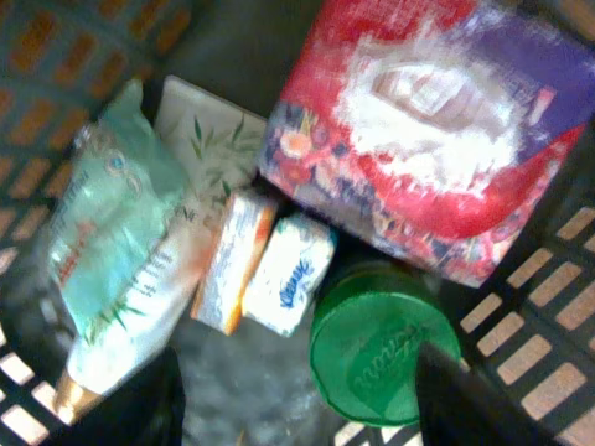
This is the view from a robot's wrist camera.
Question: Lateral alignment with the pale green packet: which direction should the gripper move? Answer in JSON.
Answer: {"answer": "left"}

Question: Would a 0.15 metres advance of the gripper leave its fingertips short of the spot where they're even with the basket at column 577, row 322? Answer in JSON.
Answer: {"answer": false}

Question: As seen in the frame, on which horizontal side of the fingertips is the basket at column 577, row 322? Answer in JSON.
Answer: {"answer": "right"}

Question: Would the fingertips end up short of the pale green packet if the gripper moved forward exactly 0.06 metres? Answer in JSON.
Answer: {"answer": true}

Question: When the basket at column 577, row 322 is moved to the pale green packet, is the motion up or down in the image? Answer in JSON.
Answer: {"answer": "up"}

